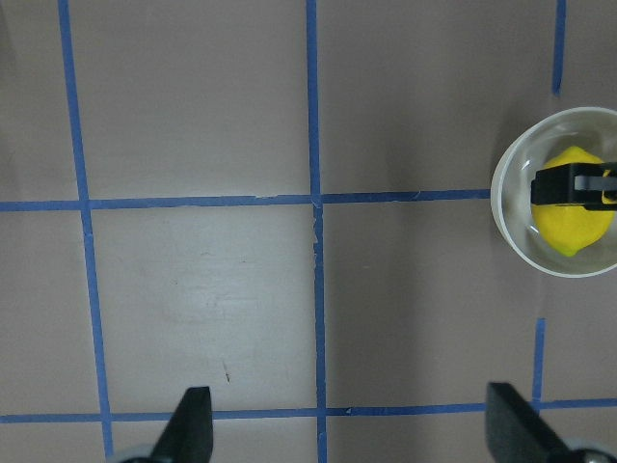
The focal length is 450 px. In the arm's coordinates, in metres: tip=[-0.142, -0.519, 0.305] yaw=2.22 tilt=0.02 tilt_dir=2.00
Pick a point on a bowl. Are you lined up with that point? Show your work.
Bowl: at (585, 127)
Where the gripper would land: (320, 253)
Gap right in the picture ≈ 0.245 m
Gap up in the picture ≈ 0.120 m
Picture right, in the arm's axes = (cos(yaw), sin(yaw)) = (cos(2.22), sin(2.22)) = (-0.605, 0.797)
Picture up, in the arm's axes = (-sin(yaw), cos(yaw)) = (-0.797, -0.605)
Move = gap right × picture right + gap up × picture up = 0.245 × (-0.605, 0.797) + 0.120 × (-0.797, -0.605) = (-0.244, 0.123) m
Target = tip + move = (-0.142, -0.519) + (-0.244, 0.123) = (-0.386, -0.396) m
Length of the move = √((-0.244)² + 0.123²) = 0.273 m
Lined up (within 0.02 m)? 0.273 ≥ 0.02, so no
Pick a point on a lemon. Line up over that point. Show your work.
Lemon: at (569, 227)
Where the gripper would land: (320, 253)
Gap right in the picture ≈ 0.227 m
Gap up in the picture ≈ 0.029 m
Picture right, in the arm's axes = (cos(yaw), sin(yaw)) = (cos(2.22), sin(2.22)) = (-0.605, 0.797)
Picture up, in the arm's axes = (-sin(yaw), cos(yaw)) = (-0.797, -0.605)
Move = gap right × picture right + gap up × picture up = 0.227 × (-0.605, 0.797) + 0.029 × (-0.797, -0.605) = (-0.160, 0.163) m
Target = tip + move = (-0.142, -0.519) + (-0.160, 0.163) = (-0.302, -0.356) m
Length of the move = √((-0.160)² + 0.163²) = 0.228 m
Lined up already (within 0.02 m)? 0.228 ≥ 0.02, so no
